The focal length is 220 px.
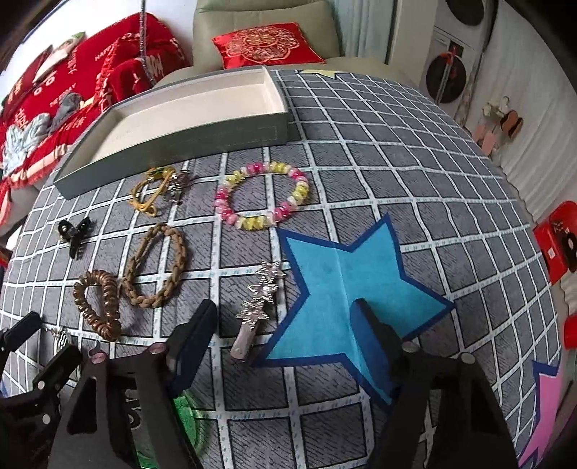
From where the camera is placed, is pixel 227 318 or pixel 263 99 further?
pixel 263 99

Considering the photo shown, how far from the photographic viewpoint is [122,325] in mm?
114

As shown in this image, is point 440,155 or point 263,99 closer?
point 440,155

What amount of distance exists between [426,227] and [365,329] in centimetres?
11.2

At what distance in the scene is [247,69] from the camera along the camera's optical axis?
27.3cm

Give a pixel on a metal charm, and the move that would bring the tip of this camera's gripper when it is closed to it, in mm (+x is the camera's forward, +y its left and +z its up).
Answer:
[175,185], offset (35, 90, 87)

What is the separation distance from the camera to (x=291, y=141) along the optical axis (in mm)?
203

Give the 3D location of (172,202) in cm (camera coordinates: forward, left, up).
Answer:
(16.5, 9.1, 3.6)

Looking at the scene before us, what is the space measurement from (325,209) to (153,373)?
145 mm

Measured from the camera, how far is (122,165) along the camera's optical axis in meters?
0.172

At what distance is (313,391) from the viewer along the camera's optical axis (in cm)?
9.9

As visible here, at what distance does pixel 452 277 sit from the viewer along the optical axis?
0.423 feet

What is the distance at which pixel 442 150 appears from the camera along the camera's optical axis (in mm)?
213

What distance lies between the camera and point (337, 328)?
117mm

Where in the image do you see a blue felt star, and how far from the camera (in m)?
(346, 289), 0.128 m

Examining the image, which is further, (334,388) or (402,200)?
(402,200)

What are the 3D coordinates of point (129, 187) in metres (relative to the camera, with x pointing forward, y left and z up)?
(0.178, 0.153, 0.059)

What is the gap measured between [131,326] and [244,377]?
82mm

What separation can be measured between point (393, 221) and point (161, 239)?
0.575 feet
